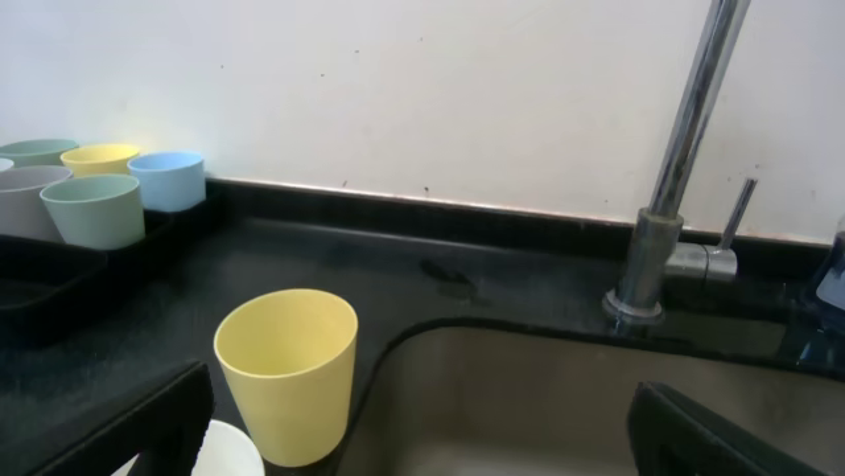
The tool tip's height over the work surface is 16.6 centimeters.
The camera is 24.0 centimeters above the work surface.
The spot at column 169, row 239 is 2.5 centimeters above the work surface.
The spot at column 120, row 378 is 0.0 centimeters above the work surface.
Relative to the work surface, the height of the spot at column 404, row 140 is 11.1 centimeters.
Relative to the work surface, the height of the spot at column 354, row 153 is 9.2 centimeters.
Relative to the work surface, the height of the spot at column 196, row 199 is 4.2 centimeters.
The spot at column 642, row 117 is 15.4 centimeters above the work surface.
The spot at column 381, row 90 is 16.3 centimeters above the work surface.
